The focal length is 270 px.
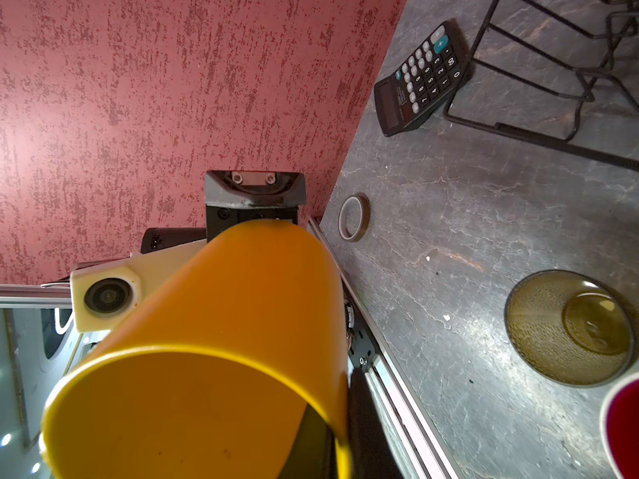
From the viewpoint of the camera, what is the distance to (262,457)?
10.7 centimetres

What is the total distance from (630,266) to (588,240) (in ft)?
0.110

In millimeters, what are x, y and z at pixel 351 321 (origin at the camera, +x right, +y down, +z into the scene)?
(62, 144, 508)

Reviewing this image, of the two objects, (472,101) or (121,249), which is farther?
(121,249)

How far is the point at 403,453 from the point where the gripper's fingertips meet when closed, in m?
0.387

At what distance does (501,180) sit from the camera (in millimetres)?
302

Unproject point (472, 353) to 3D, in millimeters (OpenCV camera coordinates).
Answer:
(182, 126, 311)

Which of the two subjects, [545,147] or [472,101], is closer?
[545,147]

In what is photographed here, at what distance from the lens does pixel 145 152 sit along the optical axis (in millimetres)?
560

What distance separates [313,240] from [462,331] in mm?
285

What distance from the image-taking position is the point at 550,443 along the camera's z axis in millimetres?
237

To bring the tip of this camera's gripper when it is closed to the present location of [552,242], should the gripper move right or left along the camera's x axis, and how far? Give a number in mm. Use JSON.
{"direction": "right", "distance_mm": 226}

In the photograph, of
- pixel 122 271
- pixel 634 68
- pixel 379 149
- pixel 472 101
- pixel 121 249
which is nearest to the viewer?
pixel 122 271

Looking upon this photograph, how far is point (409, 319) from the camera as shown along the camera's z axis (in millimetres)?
401

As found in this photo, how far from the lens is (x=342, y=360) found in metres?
0.085

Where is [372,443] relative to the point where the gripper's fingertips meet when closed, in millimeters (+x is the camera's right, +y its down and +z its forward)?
(8, -4, -34)

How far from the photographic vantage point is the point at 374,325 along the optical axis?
1.545ft

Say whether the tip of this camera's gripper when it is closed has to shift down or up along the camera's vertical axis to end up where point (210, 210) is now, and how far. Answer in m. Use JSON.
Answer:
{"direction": "up", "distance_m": 0.067}

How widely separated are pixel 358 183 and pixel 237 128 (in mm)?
283

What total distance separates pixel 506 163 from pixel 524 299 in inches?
6.62

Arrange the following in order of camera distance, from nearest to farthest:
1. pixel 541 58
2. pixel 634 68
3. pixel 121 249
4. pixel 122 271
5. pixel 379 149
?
pixel 122 271
pixel 634 68
pixel 541 58
pixel 379 149
pixel 121 249

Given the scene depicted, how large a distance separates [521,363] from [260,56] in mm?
620

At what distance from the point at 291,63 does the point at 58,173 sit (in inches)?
19.33

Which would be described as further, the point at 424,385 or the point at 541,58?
the point at 424,385

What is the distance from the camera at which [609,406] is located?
0.506ft

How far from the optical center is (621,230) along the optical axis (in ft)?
0.688

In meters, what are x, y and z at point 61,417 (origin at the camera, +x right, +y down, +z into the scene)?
(-0.067, 0.043, 0.075)
